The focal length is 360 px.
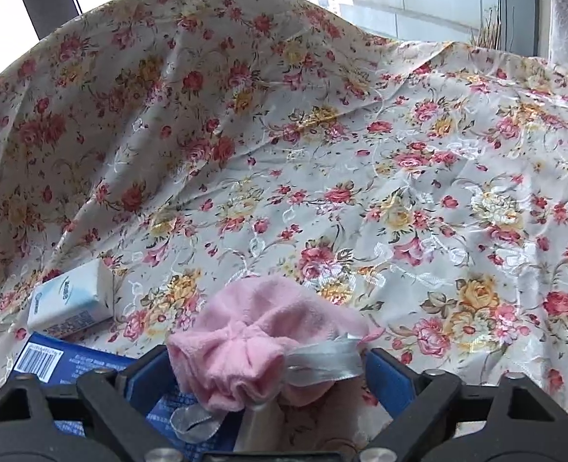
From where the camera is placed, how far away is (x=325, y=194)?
29.2cm

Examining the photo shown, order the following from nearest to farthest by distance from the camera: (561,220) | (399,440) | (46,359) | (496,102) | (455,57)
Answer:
(399,440) < (46,359) < (561,220) < (496,102) < (455,57)

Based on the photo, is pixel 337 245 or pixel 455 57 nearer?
pixel 337 245

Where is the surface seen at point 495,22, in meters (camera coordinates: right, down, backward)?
(0.599, -0.606, -0.787)

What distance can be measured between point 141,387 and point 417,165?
10.80 inches

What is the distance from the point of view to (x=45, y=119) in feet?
0.972

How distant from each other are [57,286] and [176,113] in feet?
0.637

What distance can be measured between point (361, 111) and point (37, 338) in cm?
35.8

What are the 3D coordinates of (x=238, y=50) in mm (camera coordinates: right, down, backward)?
(-47, -193, -354)

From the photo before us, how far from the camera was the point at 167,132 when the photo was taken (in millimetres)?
331

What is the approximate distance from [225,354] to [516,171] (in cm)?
27.5

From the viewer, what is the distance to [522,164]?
0.834ft

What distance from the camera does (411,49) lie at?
398 millimetres

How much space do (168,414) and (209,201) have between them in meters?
0.229

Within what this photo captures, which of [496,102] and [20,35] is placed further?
[20,35]

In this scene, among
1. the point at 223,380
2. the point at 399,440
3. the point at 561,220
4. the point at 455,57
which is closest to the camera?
the point at 399,440

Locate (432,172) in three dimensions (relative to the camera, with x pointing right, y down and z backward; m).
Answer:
(0.120, -0.049, -0.278)

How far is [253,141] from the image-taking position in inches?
14.03

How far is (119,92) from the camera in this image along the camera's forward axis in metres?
0.319

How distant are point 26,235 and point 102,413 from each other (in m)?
0.350

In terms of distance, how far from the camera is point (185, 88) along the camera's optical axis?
33.5 centimetres

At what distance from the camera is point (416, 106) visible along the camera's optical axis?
354 millimetres

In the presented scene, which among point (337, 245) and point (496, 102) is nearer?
point (337, 245)
